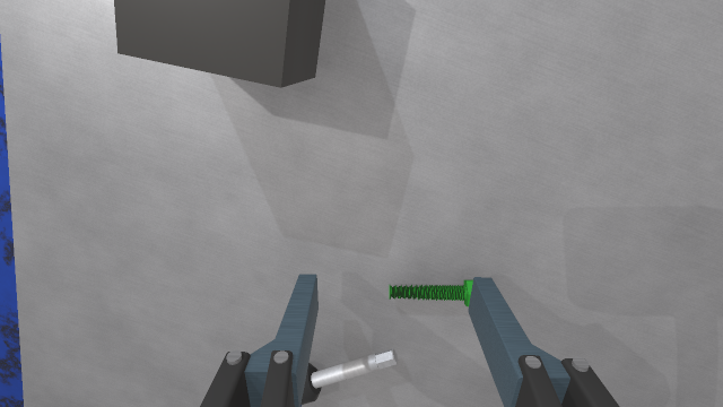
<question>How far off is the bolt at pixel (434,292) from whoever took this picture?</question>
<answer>17.8cm</answer>
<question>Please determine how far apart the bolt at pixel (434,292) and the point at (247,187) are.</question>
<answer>10.5cm</answer>
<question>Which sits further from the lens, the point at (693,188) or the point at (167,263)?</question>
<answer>the point at (167,263)</answer>
